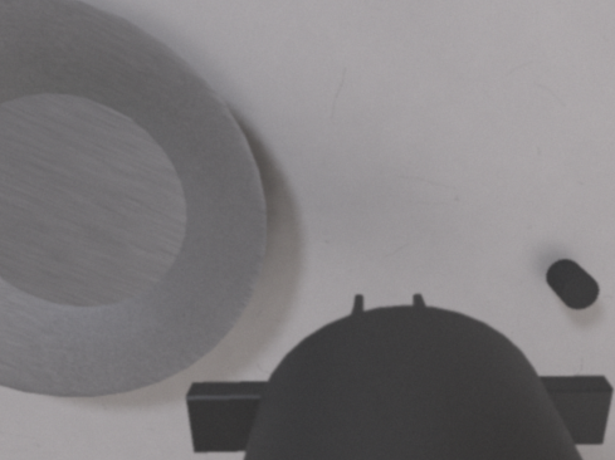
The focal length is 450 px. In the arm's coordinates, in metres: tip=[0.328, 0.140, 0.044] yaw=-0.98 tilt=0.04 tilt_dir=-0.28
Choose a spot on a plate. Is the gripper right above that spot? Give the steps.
Plate: at (99, 201)
Going straight down, the gripper lands at: (379, 252)
Offset right in the picture ≈ -0.121 m
Offset up in the picture ≈ 0.028 m
Picture right, in the arm's axes = (cos(yaw), sin(yaw)) = (cos(-0.98), sin(-0.98)) = (0.557, -0.830)
Picture up, in the arm's axes = (-sin(yaw), cos(yaw)) = (0.830, 0.557)
Move = offset right * picture right + offset up * picture up = -0.121 * (0.557, -0.830) + 0.028 * (0.830, 0.557) = (-0.044, 0.116) m
Goal = tip + move = (0.328, 0.140) + (-0.044, 0.116) = (0.284, 0.256) m
Distance to move = sqrt((-0.044)^2 + 0.116^2) = 0.124 m
Lined up (within 0.02 m)? 0.124 >= 0.02, so no
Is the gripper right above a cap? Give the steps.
Cap: at (572, 284)
Going straight down, the gripper lands at: (379, 252)
Offset right in the picture ≈ 0.086 m
Offset up in the picture ≈ -0.011 m
Picture right, in the arm's axes = (cos(yaw), sin(yaw)) = (cos(-0.98), sin(-0.98)) = (0.557, -0.830)
Picture up, in the arm's axes = (-sin(yaw), cos(yaw)) = (0.830, 0.557)
Move = offset right * picture right + offset up * picture up = 0.086 * (0.557, -0.830) + (-0.011) * (0.830, 0.557) = (0.039, -0.078) m
Goal = tip + move = (0.328, 0.140) + (0.039, -0.078) = (0.367, 0.062) m
Distance to move = sqrt(0.039^2 + (-0.078)^2) = 0.087 m
Lined up (within 0.02 m)? 0.087 >= 0.02, so no
